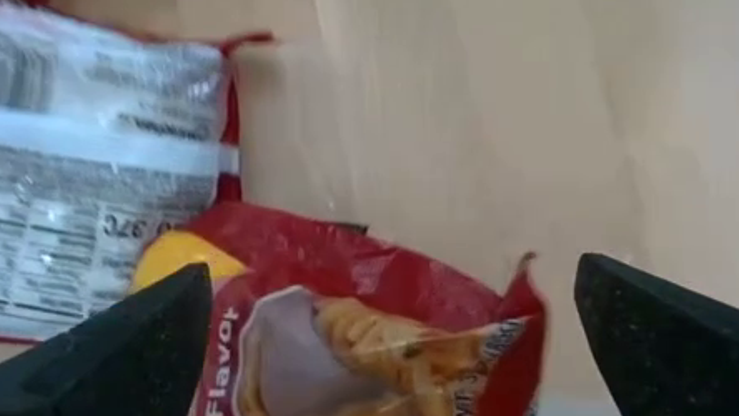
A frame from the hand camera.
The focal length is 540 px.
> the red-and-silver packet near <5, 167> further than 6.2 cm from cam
yes
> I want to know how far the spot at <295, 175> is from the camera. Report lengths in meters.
0.183
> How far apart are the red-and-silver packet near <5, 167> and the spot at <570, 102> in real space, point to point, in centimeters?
18.1
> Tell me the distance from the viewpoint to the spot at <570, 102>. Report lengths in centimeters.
19.1
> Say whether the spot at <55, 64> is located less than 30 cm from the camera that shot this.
yes
